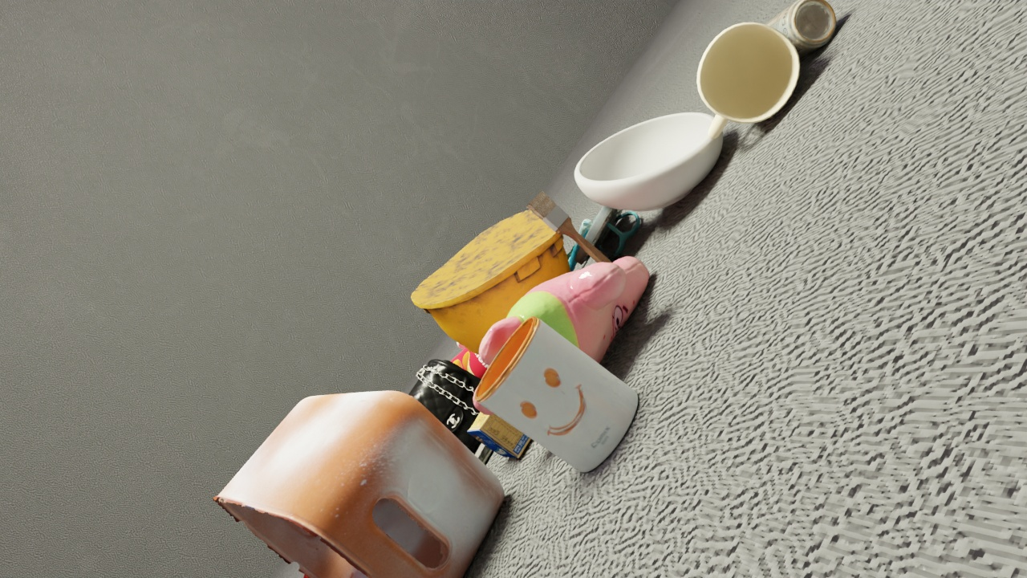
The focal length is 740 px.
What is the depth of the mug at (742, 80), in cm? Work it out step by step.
Opposite edges: (747, 22), (747, 123)
Real size ≈ 10.6 cm
Size in the image = 123 - 22 = 101 px
Depth = focal length · real size / size in the image = 740 · 10.6 / 101 = 77.7 cm
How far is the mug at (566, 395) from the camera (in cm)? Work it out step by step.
Opposite edges: (495, 356), (624, 436)
Real size ≈ 12.2 cm
Size in the image = √((624 - 495)² + (436 - 356)²) = 152 px
Depth = focal length · real size / size in the image = 740 · 12.2 / 152 = 59.4 cm
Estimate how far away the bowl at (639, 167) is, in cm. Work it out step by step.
Opposite edges: (583, 194), (720, 135)
Real size ≈ 17.7 cm
Size in the image = √((720 - 583)² + (194 - 135)²) = 149 px
Depth = focal length · real size / size in the image = 740 · 17.7 / 149 = 87.9 cm
